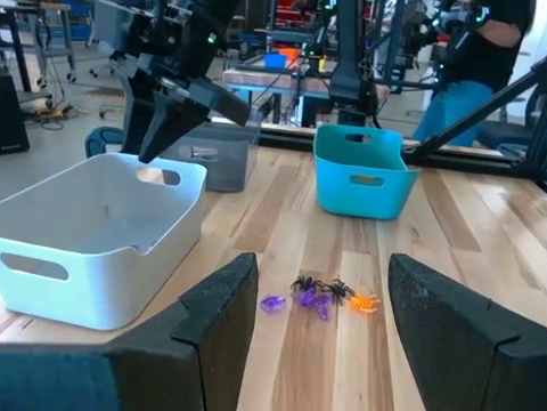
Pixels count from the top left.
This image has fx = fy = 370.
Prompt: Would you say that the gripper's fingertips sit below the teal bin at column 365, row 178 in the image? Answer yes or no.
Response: Yes.

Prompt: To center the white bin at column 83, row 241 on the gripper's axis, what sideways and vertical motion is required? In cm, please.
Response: 24.6 centimeters to the left, 11.9 centimeters down.

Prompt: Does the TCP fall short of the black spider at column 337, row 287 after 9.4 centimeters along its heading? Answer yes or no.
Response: Yes.

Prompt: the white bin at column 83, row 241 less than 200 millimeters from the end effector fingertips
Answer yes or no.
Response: No.

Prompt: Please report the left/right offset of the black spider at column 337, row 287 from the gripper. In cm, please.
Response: 3.4 centimeters to the right.

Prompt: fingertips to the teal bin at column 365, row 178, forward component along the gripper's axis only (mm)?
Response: ~392 millimeters.

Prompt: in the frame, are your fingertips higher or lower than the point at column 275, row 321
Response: Higher.

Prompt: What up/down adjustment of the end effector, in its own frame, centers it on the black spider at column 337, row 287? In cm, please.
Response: 14.7 centimeters down.

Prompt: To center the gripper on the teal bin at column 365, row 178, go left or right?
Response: Right.

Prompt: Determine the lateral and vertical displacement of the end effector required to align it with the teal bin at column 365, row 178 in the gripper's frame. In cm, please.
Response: 8.6 centimeters to the right, 7.8 centimeters down.

